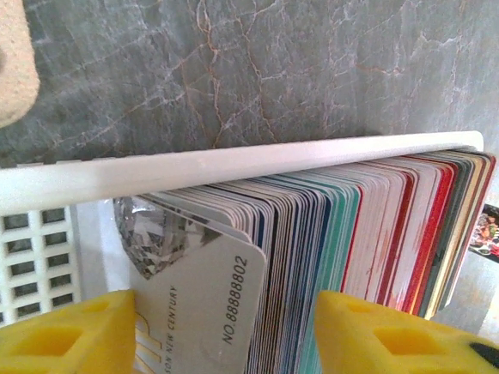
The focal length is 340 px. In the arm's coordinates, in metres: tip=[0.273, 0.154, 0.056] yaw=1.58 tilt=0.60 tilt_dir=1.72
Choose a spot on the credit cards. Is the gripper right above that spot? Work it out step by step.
Credit cards: pixel (336, 226)
Going straight down, the gripper lands at: (228, 306)
Gap right in the image: about 0.028 m
Gap up in the image: about 0.021 m
Image right, in the arm's axes = (cos(yaw), sin(yaw)) = (cos(1.58), sin(1.58)) = (-0.009, 1.000)
Image up, in the arm's axes = (-sin(yaw), cos(yaw)) = (-1.000, -0.009)
Move = gap right * image right + gap up * image up = 0.028 * (-0.009, 1.000) + 0.021 * (-1.000, -0.009) = (-0.021, 0.028) m
Goal = tip + move = (0.273, 0.154) + (-0.021, 0.028) = (0.252, 0.182) m
Length of the move = sqrt((-0.021)^2 + 0.028^2) = 0.035 m
Lined up (within 0.02 m)? 0.035 >= 0.02, so no
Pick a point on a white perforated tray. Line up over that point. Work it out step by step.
White perforated tray: pixel (208, 171)
Going straight down, the gripper lands at: (228, 306)
Gap right in the image: about -0.005 m
Gap up in the image: about 0.040 m
Image right, in the arm's axes = (cos(yaw), sin(yaw)) = (cos(1.58), sin(1.58)) = (-0.009, 1.000)
Image up, in the arm's axes = (-sin(yaw), cos(yaw)) = (-1.000, -0.009)
Move = gap right * image right + gap up * image up = -0.005 * (-0.009, 1.000) + 0.040 * (-1.000, -0.009) = (-0.040, -0.005) m
Goal = tip + move = (0.273, 0.154) + (-0.040, -0.005) = (0.233, 0.149) m
Length of the move = sqrt((-0.040)^2 + (-0.005)^2) = 0.040 m
Lined up already (within 0.02 m)? 0.040 >= 0.02, so no
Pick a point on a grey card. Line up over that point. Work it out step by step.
Grey card: pixel (199, 313)
Going straight down, the gripper lands at: (228, 306)
Gap right in the image: about -0.013 m
Gap up in the image: about 0.010 m, after correcting for the viewing angle (in raw pixels, the point is below the landing spot)
Image right, in the arm's axes = (cos(yaw), sin(yaw)) = (cos(1.58), sin(1.58)) = (-0.009, 1.000)
Image up, in the arm's axes = (-sin(yaw), cos(yaw)) = (-1.000, -0.009)
Move = gap right * image right + gap up * image up = -0.013 * (-0.009, 1.000) + 0.010 * (-1.000, -0.009) = (-0.010, -0.013) m
Goal = tip + move = (0.273, 0.154) + (-0.010, -0.013) = (0.263, 0.141) m
Length of the move = sqrt((-0.010)^2 + (-0.013)^2) = 0.016 m
Lined up already (within 0.02 m)? 0.016 < 0.02, so yes
